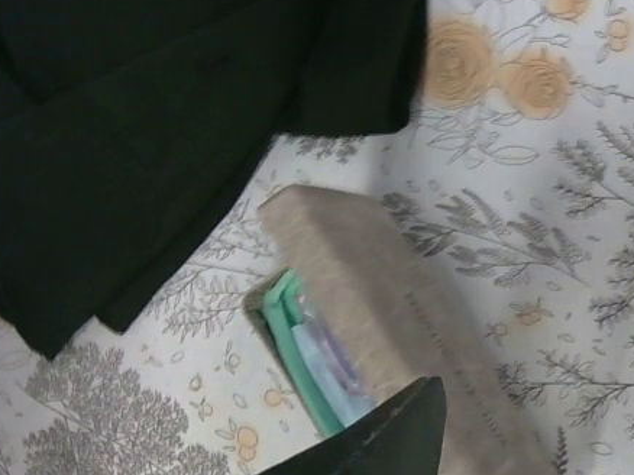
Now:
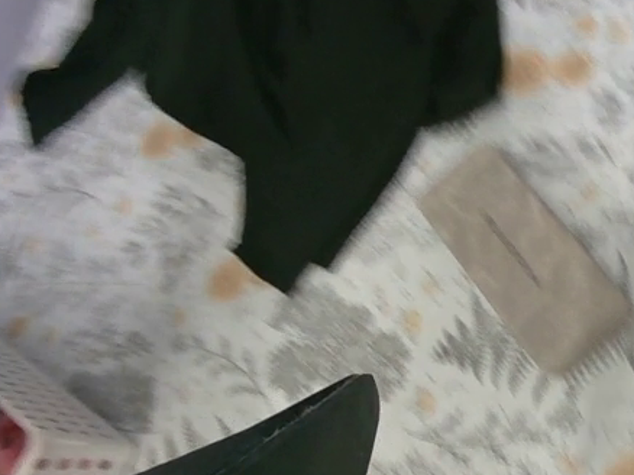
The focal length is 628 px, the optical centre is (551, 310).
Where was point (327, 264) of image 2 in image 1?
[121, 326]
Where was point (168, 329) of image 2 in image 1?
out of view
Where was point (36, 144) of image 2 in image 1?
out of view
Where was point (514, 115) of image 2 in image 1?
[430, 144]
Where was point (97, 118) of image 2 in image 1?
out of view
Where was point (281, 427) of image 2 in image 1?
on the gripper
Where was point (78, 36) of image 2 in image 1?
out of view
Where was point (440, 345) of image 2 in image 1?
out of view
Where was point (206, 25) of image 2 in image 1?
out of view
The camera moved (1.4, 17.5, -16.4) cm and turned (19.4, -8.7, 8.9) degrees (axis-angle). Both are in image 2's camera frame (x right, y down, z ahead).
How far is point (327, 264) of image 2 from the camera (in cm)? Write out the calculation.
In image 1: (121, 326)
Lens distortion: small
With the camera's turn undone = (121, 326) rotated by (-19.4, 8.7, -8.9) degrees = (244, 598)
Disparity in y = 598 − 264 = 334 px
Pixels from centre = 598 − 310 = 288 px
Depth = (focal length × move down − pixels from centre × move ahead) ÷ disparity = (628 × 17.5 − 288 × (-16.4)) ÷ 334 = (10990 − (-4723.2)) ÷ 334 = 15713.2 ÷ 334 = 47.0 cm
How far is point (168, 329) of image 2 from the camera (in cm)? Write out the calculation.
In image 1: out of view, so can't triangulate
Depth by eye ≈ 50.7 cm
